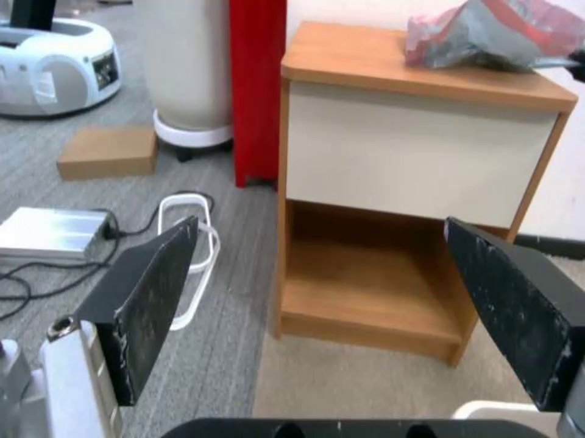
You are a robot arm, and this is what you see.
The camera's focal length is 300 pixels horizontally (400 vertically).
What is the distance between the camera and the spot at pixel (159, 187)?
a) 0.708 m
b) 1.001 m
b) 1.001 m
how far away is the spot at pixel (18, 103) from the camera in this shot
a) 2.546 m
b) 5.331 m
c) 1.216 m
c) 1.216 m
At what distance from the camera does the spot at pixel (219, 364) appear?
a) 0.606 m
b) 1.284 m
a) 0.606 m
What is the distance between the spot at pixel (147, 56) and the spot at pixel (219, 364), measured point to point?
a) 0.084 m
b) 0.816 m
c) 0.179 m
d) 0.382 m
b) 0.816 m
hey which is further back, the spot at pixel (95, 151) or the spot at pixel (495, 140)
a) the spot at pixel (495, 140)
b) the spot at pixel (95, 151)
b) the spot at pixel (95, 151)
The spot at pixel (95, 151) and the spot at pixel (18, 103): distance?
a) 0.515 m
b) 0.965 m
a) 0.515 m
Report the depth value at the spot at pixel (164, 159).
a) 1.122 m
b) 0.625 m
a) 1.122 m
distance camera the spot at pixel (147, 56)
a) 0.499 m
b) 0.991 m
b) 0.991 m
